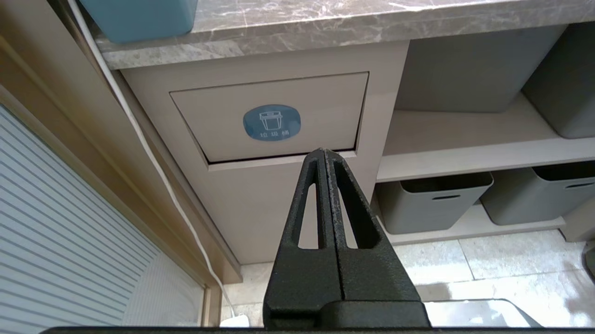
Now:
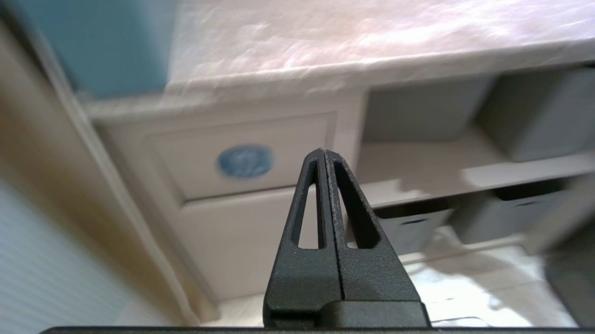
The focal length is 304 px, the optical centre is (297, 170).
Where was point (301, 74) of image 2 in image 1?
[334, 24]
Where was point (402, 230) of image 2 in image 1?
[431, 206]
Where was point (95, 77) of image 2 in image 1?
[115, 23]
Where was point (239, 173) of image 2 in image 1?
[265, 136]
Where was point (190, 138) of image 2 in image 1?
[215, 97]
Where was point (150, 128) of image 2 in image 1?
[174, 84]
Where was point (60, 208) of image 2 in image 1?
[87, 162]
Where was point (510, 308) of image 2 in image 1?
[541, 293]
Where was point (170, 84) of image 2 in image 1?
[193, 33]
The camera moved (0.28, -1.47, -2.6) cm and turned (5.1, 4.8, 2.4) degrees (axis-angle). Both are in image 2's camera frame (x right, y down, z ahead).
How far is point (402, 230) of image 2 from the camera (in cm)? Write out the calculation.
Same point in image 1: (431, 206)
Lens distortion: small
Corrected for the turn = (431, 206) rotated by (-5.1, -4.8, -2.4) degrees = (405, 227)
Parallax in x = 405 - 402 = 3 px, too small to triangulate
Depth ≈ 94.4 cm
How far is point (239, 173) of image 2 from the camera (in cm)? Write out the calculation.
Same point in image 1: (265, 136)
Lens distortion: small
Corrected for the turn = (265, 136) rotated by (-5.1, -4.8, -2.4) degrees = (238, 165)
Parallax in y = 165 - 173 = -8 px, too small to triangulate
Depth ≈ 59.8 cm
